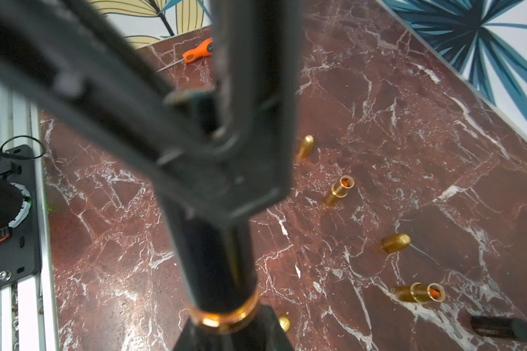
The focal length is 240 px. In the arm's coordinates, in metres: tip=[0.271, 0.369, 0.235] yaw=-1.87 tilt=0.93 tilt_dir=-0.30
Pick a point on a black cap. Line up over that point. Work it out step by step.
Black cap: at (501, 328)
Going straight down, the gripper lands at: (229, 314)
Error right in the image ≈ 0.283 m
Error up in the image ≈ -0.009 m
Image right, in the arm's axes = (cos(yaw), sin(yaw)) = (cos(-1.87), sin(-1.87)) = (-0.295, -0.956)
Image up, in the arm's axes = (-sin(yaw), cos(yaw)) = (0.956, -0.295)
Move = error right * image right + error up * image up = 0.283 * (-0.295, -0.956) + (-0.009) * (0.956, -0.295) = (-0.092, -0.268) m
Goal = tip + move = (0.271, 0.369) + (-0.092, -0.268) = (0.179, 0.101) m
Length of the move = sqrt((-0.092)^2 + (-0.268)^2) = 0.283 m
Lined up before the move (within 0.02 m)? 0.283 >= 0.02, so no
